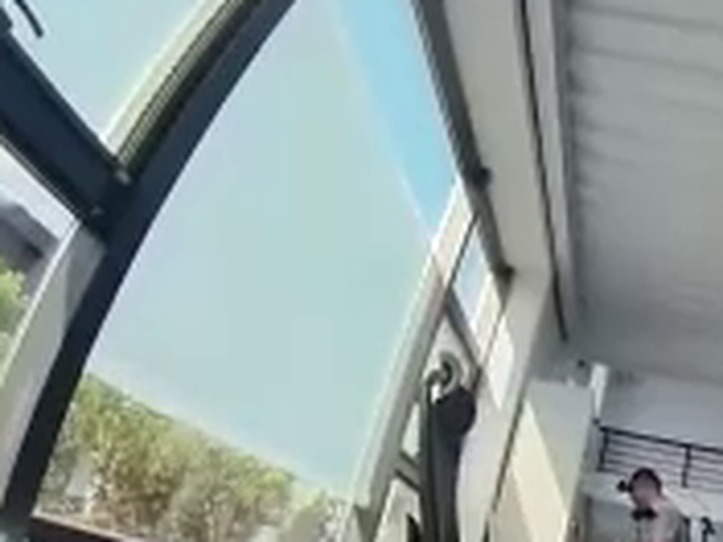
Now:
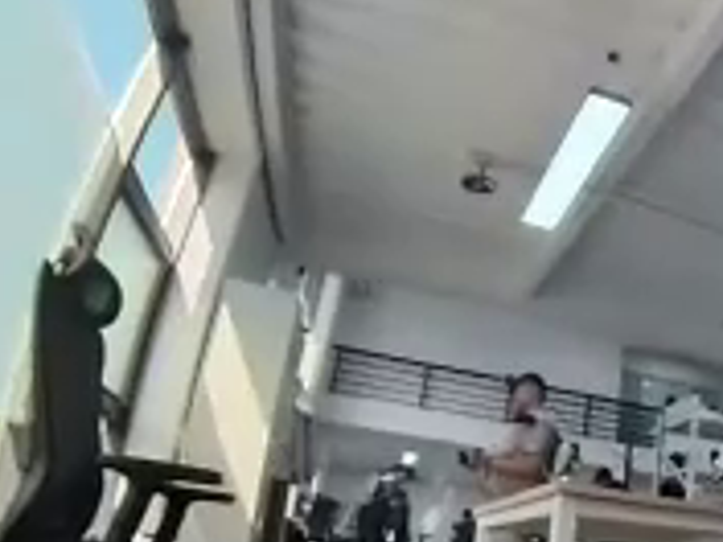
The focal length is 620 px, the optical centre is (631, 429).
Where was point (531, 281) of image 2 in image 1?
out of view
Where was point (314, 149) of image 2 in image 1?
[596, 260]
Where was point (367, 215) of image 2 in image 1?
[644, 315]
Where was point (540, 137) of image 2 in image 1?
out of view
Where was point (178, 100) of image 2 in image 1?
[482, 225]
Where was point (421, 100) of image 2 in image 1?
[695, 211]
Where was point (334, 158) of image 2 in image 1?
[615, 266]
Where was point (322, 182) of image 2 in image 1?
[603, 288]
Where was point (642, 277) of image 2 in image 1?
out of view
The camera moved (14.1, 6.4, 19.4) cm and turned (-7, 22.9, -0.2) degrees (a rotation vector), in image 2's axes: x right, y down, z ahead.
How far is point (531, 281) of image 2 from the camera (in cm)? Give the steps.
Same point in image 1: out of view, so can't triangulate
Depth: about 457.2 cm
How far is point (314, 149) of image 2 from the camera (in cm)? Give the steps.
Same point in image 1: (596, 260)
Lens distortion: too large to triangulate
Depth: about 333.1 cm
